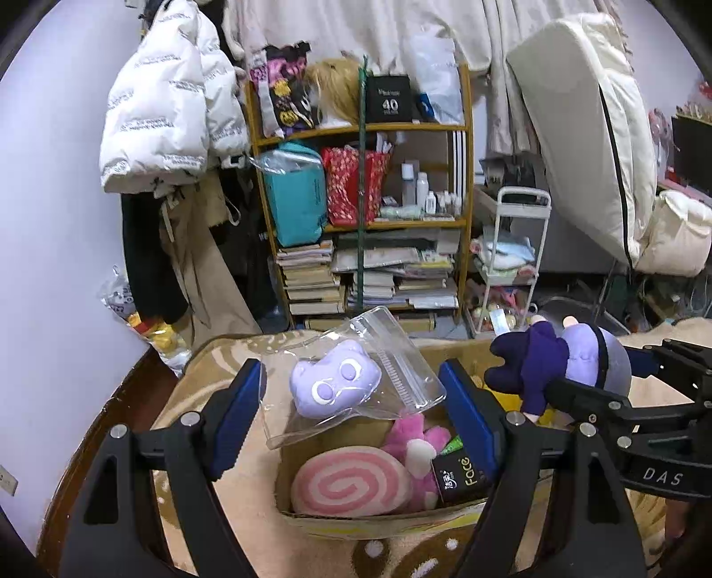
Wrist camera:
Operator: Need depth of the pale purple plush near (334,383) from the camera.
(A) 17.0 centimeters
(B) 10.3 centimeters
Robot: (B)
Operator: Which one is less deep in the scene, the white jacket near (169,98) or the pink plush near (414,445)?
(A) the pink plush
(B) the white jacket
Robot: (A)
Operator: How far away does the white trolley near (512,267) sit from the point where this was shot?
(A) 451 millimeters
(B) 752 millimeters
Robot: (B)
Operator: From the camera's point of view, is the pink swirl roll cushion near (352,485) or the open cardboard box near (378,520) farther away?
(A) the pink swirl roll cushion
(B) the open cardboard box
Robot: (A)
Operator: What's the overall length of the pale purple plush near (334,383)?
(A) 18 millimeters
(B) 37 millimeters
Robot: (B)
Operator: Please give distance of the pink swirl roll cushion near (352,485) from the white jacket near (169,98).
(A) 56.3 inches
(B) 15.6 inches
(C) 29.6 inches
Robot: (C)
